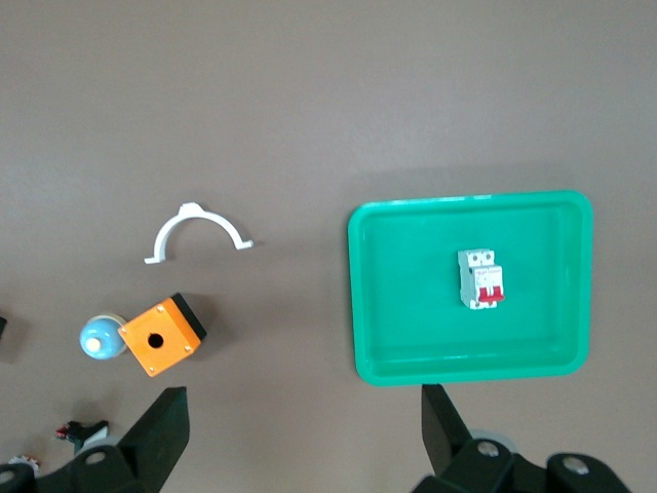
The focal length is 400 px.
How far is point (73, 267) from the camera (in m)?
0.57
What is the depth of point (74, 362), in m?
0.60
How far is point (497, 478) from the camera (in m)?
0.09
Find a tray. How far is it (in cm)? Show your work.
Pixel: (389, 339)
Endpoints: (351, 296), (590, 281)
Apparent size = √((590 - 351)² + (296 - 281)²) = 239 px
Actual size ≈ 33.5 cm
Distance from the camera = focal length × actual size / apparent size = 400 × 33.5 / 239 = 56.1 cm
